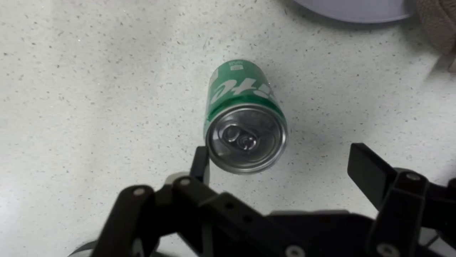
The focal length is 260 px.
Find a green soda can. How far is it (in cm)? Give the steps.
Position in the image: (246, 114)
Edge pixels: (203, 131), (277, 104)
Apparent size = sqrt((277 - 203)^2 + (131 - 104)^2) = 79 px
Actual size ≈ 5.0 cm
Distance = focal length * actual size / apparent size = 260 * 5.0 / 79 = 16.5 cm
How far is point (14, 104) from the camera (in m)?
0.253
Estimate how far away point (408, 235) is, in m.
0.074
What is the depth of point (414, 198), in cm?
9.2
